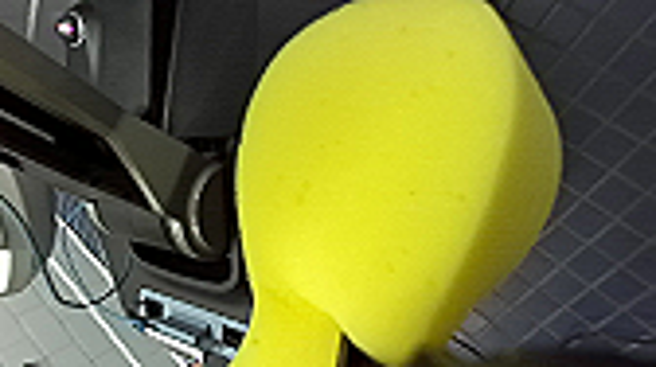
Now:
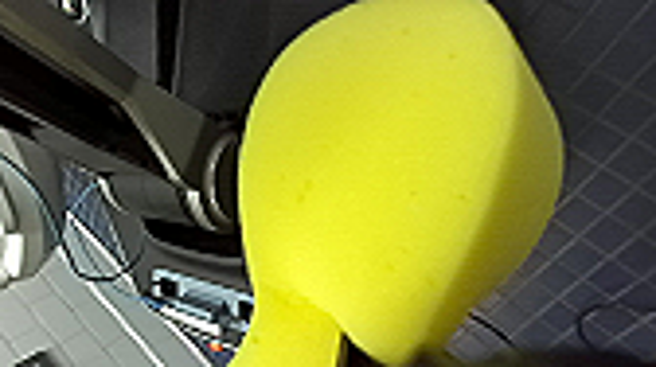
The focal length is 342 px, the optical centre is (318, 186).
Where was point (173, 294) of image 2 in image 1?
[158, 316]
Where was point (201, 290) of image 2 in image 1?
[187, 314]
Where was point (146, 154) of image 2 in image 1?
[131, 187]
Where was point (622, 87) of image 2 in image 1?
[602, 122]
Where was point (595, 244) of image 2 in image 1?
[577, 273]
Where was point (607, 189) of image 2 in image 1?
[588, 220]
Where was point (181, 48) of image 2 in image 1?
[174, 74]
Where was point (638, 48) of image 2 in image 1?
[616, 86]
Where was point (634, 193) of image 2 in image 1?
[614, 225]
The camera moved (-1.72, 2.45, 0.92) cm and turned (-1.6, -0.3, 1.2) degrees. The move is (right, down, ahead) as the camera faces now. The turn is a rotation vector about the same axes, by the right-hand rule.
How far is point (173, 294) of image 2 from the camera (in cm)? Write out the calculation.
Match in image 1: (158, 316)
Lens distortion: small
With the camera's turn undone = (158, 316) rotated by (1.6, 0.3, -1.2) degrees = (164, 308)
Shift in y = 308 − 294 = 14 px
Pixels from centre = 308 − 186 = 122 px
Depth = (focal length × move down − pixels from centre × move ahead) / shift = (342 × 2.45 − 122 × 0.92) / 14 = (837.9 − 112.24) / 14 = 725.66 / 14 = 51.8 cm
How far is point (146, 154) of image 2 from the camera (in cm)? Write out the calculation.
Match in image 1: (131, 187)
Lens distortion: small
With the camera's turn undone = (131, 187) rotated by (1.6, 0.3, -1.2) degrees = (133, 181)
Shift in y = 181 − 154 = 27 px
Pixels from centre = 181 − 186 = -5 px
Depth = (focal length × move down − pixels from centre × move ahead) / shift = (342 × 2.45 − (-5) × 0.92) / 27 = (837.9 − (-4.6)) / 27 = 842.5 / 27 = 31.2 cm
